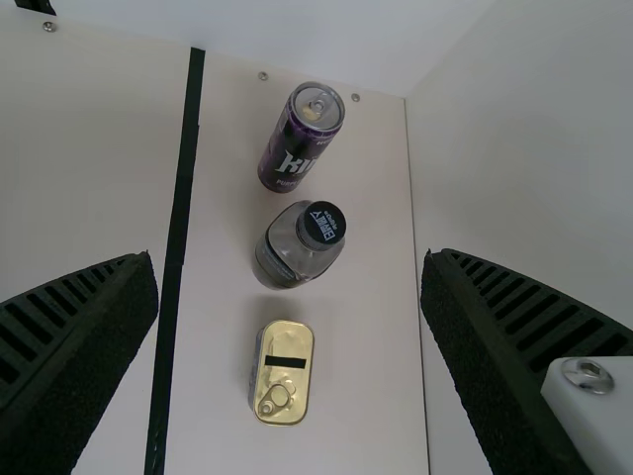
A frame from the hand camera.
[request] what's the real distance the point at column 265, row 305 to the point at column 529, row 253
I need it in centimetres. No need to be exact. Spell it out.
[reply] twenty-eight centimetres
[request] what's the real distance the point at column 332, row 366 to the point at column 340, row 110
I need it in centimetres. No need to be exact. Spell it out.
[reply] twenty-nine centimetres
[request] what's the real distance the point at column 575, row 144 to the point at column 54, row 229
I need it in centimetres. No need to be exact. Spell it out.
[reply] fifty centimetres
[request] How far off is the point at column 54, row 229 from whoever took this picture in centimetres? No need to be exact. Spell it out.
[reply] forty centimetres
[request] Depth estimate for the point at column 529, row 253, please. I need it in centimetres. No need to be exact. Spell it out.
[reply] thirty-seven centimetres
[request] Estimate depth: the point at column 265, row 305. I need it in centimetres. No need to be exact. Spell it out.
[reply] forty-five centimetres
